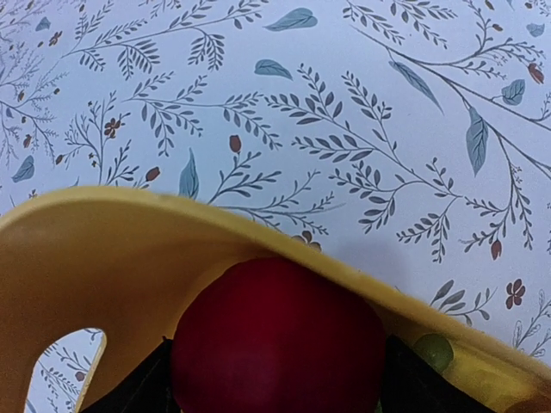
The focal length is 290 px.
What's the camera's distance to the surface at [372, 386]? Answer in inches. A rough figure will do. 3 inches
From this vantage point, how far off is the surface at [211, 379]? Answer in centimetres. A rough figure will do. 7 centimetres
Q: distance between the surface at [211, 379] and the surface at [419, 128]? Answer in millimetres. 147 millimetres
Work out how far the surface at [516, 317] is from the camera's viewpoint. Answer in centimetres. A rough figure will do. 12 centimetres
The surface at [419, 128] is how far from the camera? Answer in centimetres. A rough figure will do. 14 centimetres
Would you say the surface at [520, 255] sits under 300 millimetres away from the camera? yes
